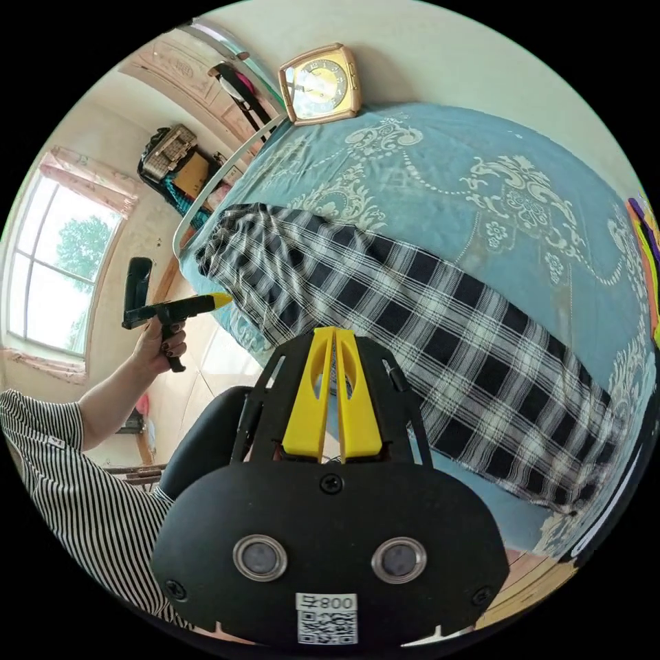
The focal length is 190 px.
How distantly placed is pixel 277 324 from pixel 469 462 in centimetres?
37.5

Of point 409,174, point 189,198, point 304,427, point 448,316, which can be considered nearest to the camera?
point 304,427

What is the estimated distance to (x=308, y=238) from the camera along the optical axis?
37.7 centimetres

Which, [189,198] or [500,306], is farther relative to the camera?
[189,198]

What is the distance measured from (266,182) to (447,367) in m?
0.78

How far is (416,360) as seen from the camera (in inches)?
9.62

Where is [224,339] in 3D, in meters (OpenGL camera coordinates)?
(-0.860, -0.029, -1.405)

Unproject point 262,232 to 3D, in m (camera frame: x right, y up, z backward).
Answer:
(-0.181, 0.270, -0.445)

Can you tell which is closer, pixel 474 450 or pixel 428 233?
pixel 474 450

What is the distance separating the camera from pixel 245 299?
399 mm

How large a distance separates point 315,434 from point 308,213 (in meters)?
0.46

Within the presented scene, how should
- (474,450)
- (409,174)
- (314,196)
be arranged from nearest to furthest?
(474,450), (409,174), (314,196)

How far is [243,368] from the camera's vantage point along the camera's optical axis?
125.5 centimetres

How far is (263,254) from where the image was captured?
0.42 m

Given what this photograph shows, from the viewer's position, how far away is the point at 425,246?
0.28 m

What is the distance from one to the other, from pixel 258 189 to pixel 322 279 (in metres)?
0.54

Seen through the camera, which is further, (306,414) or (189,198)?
(189,198)

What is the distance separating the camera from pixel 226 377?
1315 millimetres

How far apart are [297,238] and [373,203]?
0.592 feet

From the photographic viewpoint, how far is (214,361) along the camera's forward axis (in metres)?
1.41

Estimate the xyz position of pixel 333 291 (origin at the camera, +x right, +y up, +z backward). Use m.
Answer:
(0.001, 0.077, -0.325)

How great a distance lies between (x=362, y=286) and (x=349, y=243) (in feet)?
0.30

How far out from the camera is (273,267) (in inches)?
15.79
